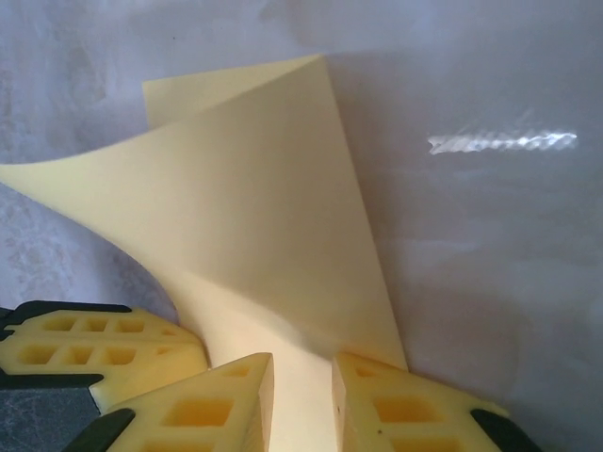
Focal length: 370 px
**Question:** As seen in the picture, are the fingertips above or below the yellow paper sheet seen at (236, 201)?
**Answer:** Below

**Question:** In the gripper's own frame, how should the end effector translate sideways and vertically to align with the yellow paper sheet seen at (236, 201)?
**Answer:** Left 1.8 cm, then up 3.5 cm

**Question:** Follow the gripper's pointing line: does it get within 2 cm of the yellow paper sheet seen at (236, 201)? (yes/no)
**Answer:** No

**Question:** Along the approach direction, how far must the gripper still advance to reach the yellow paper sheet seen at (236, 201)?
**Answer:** 2.5 cm

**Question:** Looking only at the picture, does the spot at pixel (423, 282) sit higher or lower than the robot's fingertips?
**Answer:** Higher

